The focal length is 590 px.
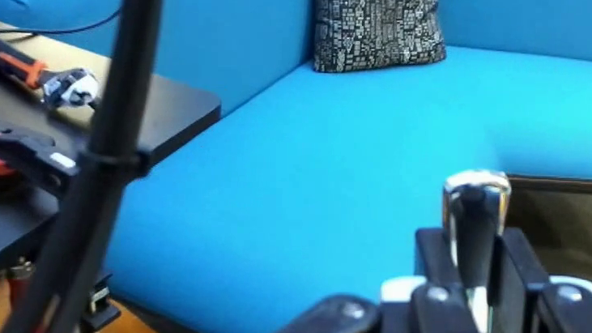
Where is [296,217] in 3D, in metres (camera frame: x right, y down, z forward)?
(0.001, 0.083, 0.964)

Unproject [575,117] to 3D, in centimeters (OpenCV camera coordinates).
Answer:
(67.3, -11.8, 138.1)

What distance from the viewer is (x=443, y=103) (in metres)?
1.402

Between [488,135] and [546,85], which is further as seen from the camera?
[546,85]

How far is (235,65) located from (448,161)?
0.526m

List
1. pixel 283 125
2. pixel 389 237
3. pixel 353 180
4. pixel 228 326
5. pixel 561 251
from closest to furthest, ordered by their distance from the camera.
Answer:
pixel 228 326 < pixel 389 237 < pixel 353 180 < pixel 283 125 < pixel 561 251

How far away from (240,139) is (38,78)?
1.761ft

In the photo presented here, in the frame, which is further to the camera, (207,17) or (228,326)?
(207,17)

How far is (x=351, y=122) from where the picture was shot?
1280 mm

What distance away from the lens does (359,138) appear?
1.218 metres

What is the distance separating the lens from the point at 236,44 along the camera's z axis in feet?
4.437

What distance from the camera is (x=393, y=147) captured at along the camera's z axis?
1201 mm

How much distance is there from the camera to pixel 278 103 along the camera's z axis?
133.1cm

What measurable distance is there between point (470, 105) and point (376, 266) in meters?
0.677

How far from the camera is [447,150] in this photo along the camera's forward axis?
1206 millimetres

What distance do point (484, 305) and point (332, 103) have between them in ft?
3.962

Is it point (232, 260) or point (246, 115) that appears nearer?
point (232, 260)

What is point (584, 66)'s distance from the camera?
5.554 feet

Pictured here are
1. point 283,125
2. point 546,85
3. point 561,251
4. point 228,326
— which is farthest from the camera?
point 561,251

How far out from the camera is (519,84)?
5.047ft

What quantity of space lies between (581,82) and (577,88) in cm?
6.5

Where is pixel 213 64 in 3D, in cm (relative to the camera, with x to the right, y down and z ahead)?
(-17.1, -21.4, 129.9)

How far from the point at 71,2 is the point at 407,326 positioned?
0.984m
